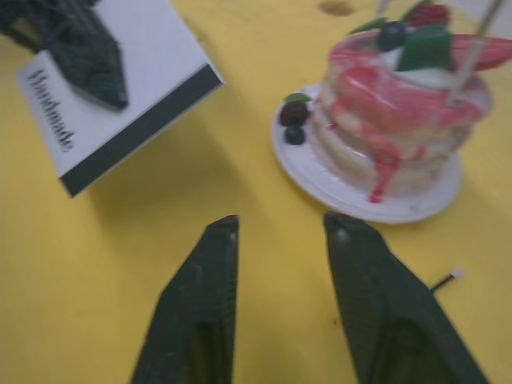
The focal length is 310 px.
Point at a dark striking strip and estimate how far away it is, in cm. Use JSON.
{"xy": [143, 132], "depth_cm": 13.0}
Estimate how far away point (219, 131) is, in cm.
20.9
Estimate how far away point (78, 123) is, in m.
0.14
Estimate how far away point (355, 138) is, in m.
0.16
